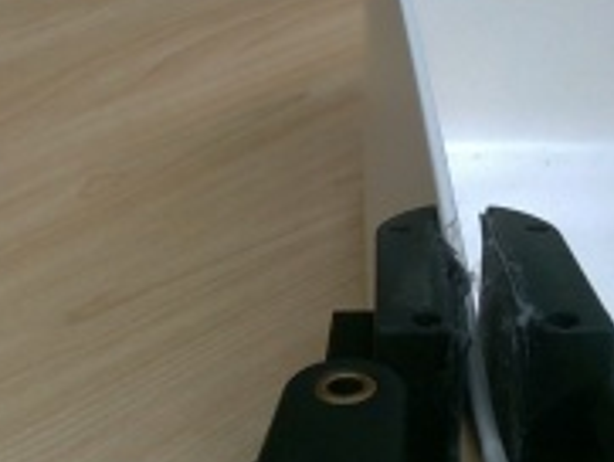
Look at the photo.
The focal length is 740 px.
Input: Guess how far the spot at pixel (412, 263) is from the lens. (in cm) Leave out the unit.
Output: 9.3
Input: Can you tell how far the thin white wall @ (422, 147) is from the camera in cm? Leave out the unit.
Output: 12.3
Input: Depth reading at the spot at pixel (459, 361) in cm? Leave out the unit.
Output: 8.4
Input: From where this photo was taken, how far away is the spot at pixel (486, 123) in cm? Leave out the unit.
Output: 30.4
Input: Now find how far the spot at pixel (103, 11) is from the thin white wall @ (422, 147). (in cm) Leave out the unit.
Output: 32.8
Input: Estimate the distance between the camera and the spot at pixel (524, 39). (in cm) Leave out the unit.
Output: 28.2
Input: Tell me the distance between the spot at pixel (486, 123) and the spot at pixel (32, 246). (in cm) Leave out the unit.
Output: 18.6
